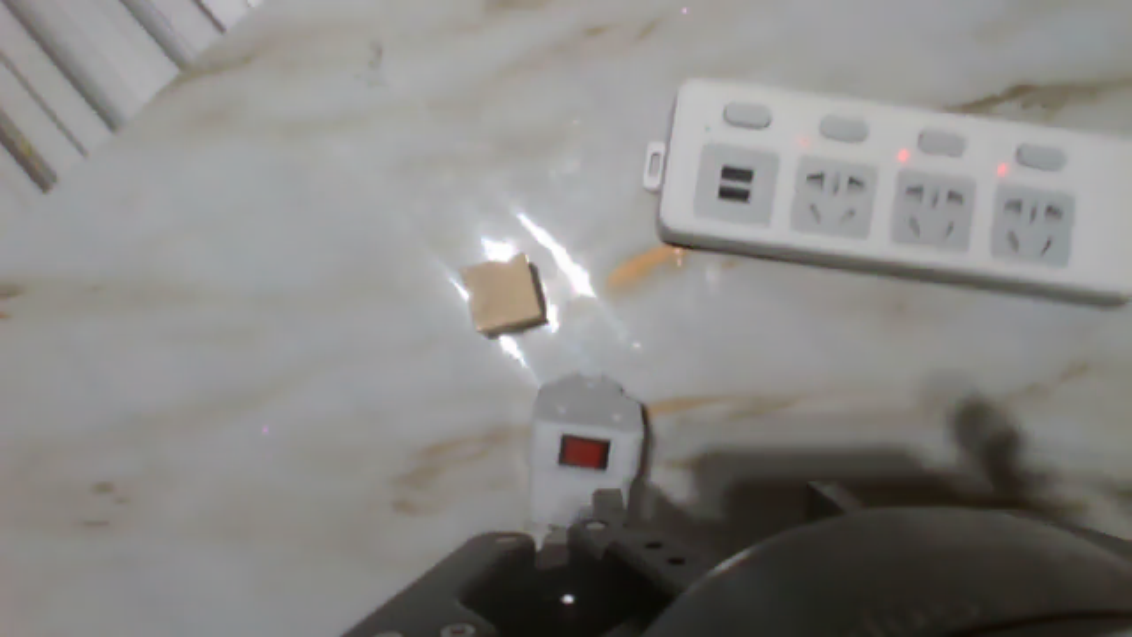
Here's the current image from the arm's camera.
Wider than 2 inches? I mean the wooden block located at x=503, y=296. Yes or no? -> no
